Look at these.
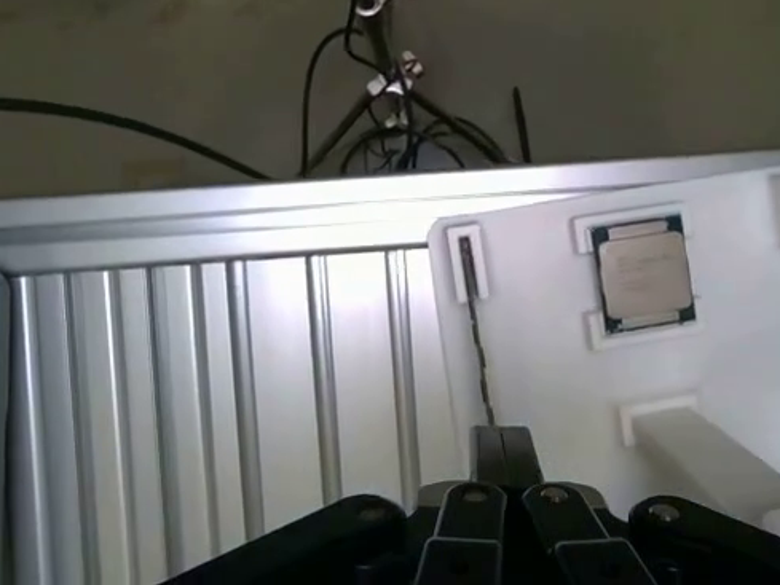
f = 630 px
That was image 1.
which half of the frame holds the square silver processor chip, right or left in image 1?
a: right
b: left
a: right
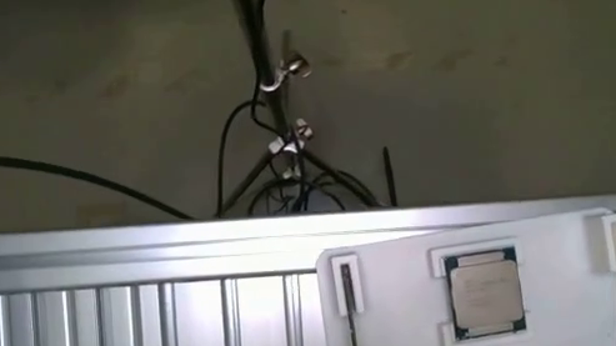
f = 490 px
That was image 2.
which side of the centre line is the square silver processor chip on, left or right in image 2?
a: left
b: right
b: right
